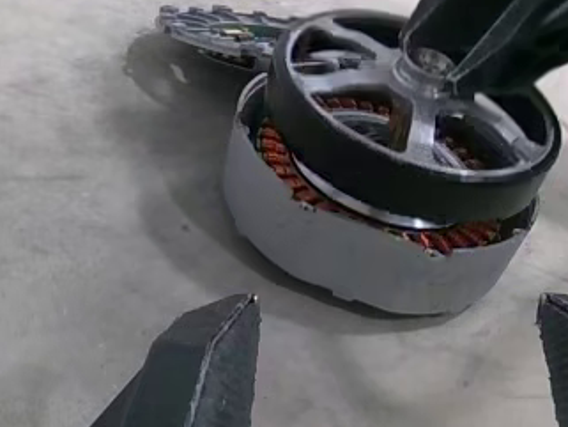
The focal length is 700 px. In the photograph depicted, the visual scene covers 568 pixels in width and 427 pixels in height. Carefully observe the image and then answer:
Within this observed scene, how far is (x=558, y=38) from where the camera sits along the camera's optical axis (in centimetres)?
18.3

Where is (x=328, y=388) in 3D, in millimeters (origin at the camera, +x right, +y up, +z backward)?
(10, -40, -156)

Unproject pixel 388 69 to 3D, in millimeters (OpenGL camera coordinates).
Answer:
(30, 41, -198)

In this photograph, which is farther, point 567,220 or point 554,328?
point 567,220

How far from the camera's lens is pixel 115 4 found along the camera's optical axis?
0.281 meters

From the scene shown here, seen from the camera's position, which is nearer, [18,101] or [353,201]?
[353,201]

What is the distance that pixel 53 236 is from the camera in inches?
6.76

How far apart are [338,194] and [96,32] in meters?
0.133

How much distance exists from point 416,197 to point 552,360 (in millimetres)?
66

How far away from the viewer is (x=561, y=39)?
18.5cm

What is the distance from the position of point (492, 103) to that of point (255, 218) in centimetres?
7.7

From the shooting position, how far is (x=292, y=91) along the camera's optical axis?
18.1 cm

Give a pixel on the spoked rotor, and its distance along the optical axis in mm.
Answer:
(413,123), 185 mm

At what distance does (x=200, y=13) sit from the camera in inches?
10.46

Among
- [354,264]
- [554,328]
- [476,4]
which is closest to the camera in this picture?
[554,328]

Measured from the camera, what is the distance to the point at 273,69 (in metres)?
0.193

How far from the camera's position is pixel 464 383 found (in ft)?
0.552

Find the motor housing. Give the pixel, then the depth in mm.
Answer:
[358,229], 164 mm

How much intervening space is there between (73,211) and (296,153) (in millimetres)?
59
